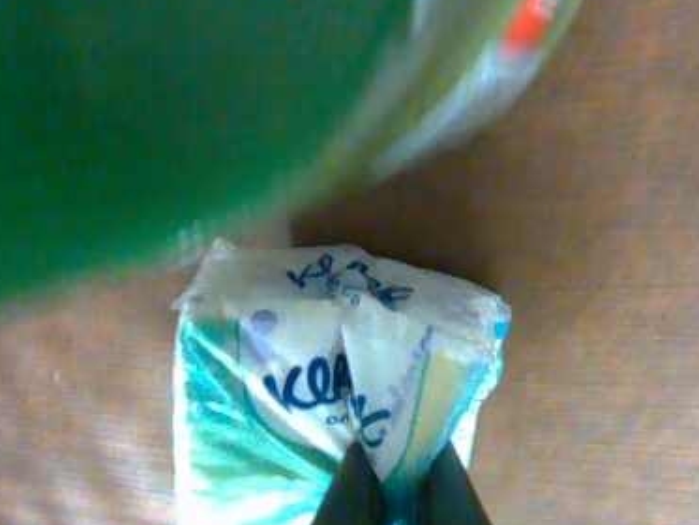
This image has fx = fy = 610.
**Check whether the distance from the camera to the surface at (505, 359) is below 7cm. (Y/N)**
N

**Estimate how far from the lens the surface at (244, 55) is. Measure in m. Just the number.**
0.097

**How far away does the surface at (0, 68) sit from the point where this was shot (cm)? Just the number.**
11.8

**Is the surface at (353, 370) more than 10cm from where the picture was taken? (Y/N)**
N

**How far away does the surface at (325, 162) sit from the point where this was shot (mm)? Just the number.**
101

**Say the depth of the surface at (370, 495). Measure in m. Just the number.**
0.081

